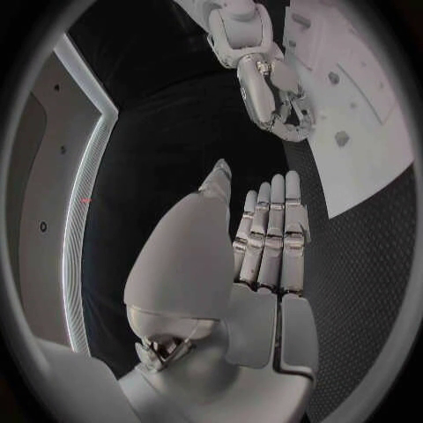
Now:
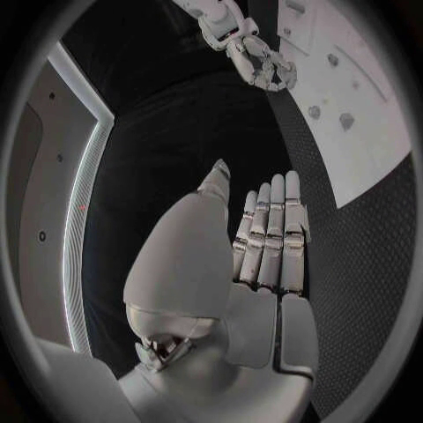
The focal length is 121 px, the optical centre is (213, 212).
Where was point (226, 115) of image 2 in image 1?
[229, 117]
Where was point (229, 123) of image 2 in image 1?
[232, 126]
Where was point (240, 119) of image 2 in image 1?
[242, 122]
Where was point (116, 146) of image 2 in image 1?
[119, 141]
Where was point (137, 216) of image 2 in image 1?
[138, 212]
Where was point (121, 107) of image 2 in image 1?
[125, 102]
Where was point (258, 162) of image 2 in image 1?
[258, 166]
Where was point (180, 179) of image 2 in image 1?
[181, 178]
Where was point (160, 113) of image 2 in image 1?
[164, 111]
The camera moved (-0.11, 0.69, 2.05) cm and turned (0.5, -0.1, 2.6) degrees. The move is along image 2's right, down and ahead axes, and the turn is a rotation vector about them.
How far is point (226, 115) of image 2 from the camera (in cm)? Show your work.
In image 1: (229, 117)
Lens distortion: too large to triangulate
Depth ≈ 83.7 cm
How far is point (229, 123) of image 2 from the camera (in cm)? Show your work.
In image 1: (232, 126)
Lens distortion: too large to triangulate
Depth ≈ 80.9 cm
